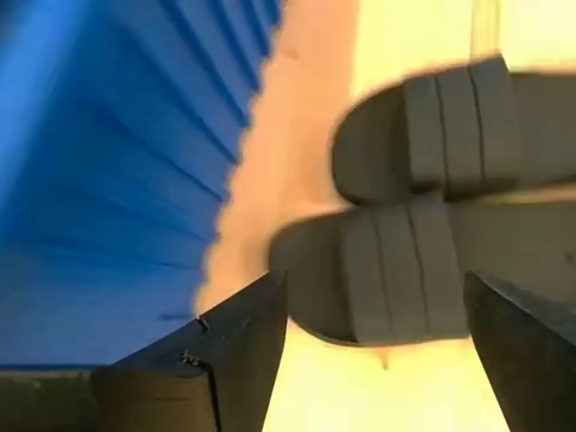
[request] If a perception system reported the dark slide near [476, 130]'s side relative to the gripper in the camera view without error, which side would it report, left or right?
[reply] Right.
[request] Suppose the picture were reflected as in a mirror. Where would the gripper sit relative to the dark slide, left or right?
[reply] Right.
